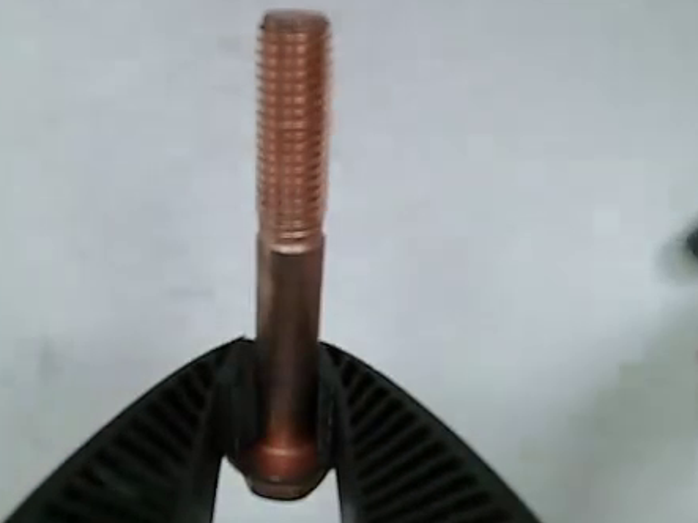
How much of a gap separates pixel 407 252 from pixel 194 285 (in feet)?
0.22

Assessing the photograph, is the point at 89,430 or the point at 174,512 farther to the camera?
the point at 89,430

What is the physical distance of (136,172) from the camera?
20.5 cm

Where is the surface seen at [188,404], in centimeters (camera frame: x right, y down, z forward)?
(-2.6, 2.3, 11.3)

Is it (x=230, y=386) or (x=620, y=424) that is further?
(x=620, y=424)

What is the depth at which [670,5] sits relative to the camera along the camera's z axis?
0.626 ft

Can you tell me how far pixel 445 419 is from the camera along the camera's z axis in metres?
0.24

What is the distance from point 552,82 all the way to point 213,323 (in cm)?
12.4

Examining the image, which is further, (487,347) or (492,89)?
(487,347)

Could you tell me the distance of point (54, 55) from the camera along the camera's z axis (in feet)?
0.62

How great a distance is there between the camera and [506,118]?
0.663 feet

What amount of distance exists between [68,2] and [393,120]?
92mm

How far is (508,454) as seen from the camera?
251 mm

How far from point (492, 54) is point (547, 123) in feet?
0.08

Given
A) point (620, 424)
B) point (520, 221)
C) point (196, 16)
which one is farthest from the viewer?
point (620, 424)

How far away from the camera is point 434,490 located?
0.10 meters

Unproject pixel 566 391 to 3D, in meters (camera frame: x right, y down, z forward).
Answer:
(0.072, 0.043, 0.240)

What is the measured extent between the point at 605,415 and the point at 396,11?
15.0 cm

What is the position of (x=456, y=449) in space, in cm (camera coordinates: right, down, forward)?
(1.5, 2.7, 10.3)

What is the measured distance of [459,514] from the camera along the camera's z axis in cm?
9.1

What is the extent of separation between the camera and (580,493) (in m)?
0.26

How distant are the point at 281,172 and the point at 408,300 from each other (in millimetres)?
126

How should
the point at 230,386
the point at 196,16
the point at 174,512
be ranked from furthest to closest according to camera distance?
1. the point at 196,16
2. the point at 230,386
3. the point at 174,512
